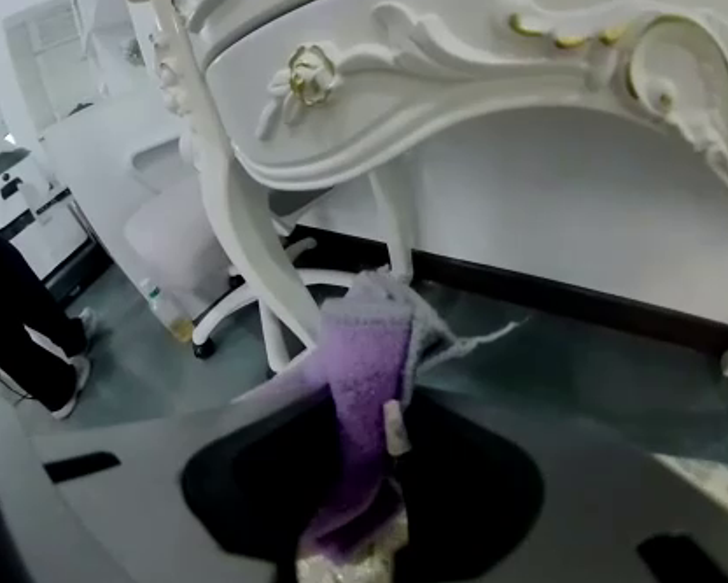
Query: Let me check the distance from point [380, 484] to point [130, 231]. Report lengths in mm. Format: JSON
Result: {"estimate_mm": 695}
Query: Need the closer of point [245, 259] and point [436, 305] to the camera. Format: JSON
Result: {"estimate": "point [245, 259]"}
Query: Work out how far point [336, 56] is from point [245, 259]. Report lengths in mm. Format: JSON
Result: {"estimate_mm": 273}
Query: Roughly how much farther back than point [336, 56] is point [244, 291], in mm? Format: JSON
Result: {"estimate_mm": 655}
